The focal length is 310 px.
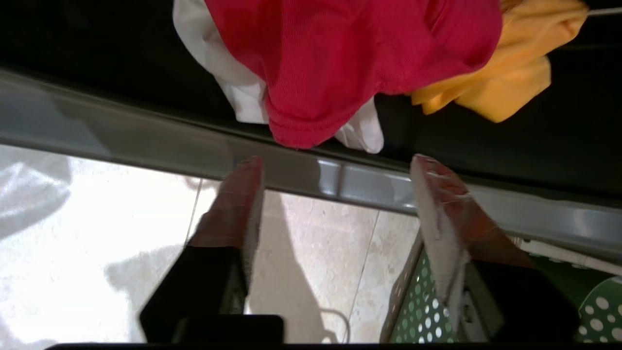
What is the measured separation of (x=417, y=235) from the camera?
2.180ft

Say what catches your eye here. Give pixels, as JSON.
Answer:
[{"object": "pink-red garment", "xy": [350, 59]}, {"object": "green laundry basket", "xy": [427, 310]}]

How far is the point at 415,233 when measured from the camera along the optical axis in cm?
66.0
